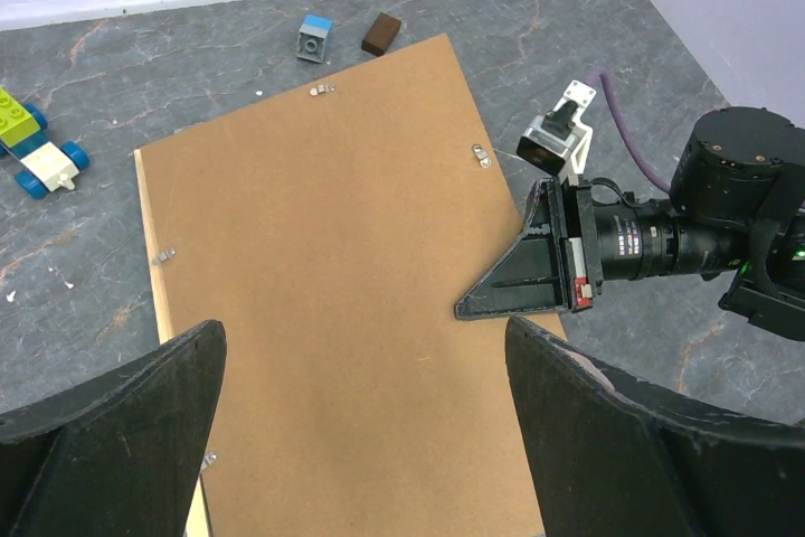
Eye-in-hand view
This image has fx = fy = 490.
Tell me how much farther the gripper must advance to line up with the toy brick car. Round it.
0.28 meters.
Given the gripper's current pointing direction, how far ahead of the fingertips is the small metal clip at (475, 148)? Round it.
0.25 meters.
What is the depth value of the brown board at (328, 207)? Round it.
0.41 meters.
